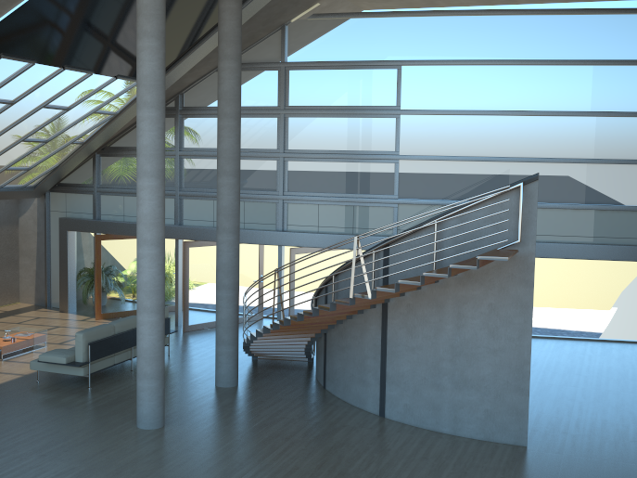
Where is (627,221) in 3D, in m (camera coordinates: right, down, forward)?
(5.92, -0.34, 15.63)

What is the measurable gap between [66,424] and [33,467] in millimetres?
1617

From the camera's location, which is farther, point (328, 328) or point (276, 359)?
point (276, 359)

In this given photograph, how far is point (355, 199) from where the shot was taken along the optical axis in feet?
54.8

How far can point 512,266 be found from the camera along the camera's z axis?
10789mm

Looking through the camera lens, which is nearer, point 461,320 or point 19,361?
point 461,320

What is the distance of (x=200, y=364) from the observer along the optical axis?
15.1 meters

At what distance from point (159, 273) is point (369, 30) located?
7.63m

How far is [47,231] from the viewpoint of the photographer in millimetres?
20484

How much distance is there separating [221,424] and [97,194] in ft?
30.8

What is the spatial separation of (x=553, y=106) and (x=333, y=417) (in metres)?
7.64

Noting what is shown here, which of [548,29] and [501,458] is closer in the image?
[501,458]

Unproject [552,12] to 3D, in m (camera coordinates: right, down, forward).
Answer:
(4.44, -4.30, 15.52)

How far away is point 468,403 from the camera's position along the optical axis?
11181mm

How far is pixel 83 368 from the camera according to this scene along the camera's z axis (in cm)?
1337

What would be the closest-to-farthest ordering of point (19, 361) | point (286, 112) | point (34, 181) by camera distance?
point (19, 361), point (286, 112), point (34, 181)

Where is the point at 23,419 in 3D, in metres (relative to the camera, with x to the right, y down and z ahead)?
(-4.17, 2.56, 11.76)

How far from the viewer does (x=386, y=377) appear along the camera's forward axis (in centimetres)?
1201

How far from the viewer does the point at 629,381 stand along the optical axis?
1431 centimetres

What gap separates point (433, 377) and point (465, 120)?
641 centimetres

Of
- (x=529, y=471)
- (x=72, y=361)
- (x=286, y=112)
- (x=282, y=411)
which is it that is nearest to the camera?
(x=529, y=471)

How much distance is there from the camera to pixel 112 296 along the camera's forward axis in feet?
63.2

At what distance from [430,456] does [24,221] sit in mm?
14010
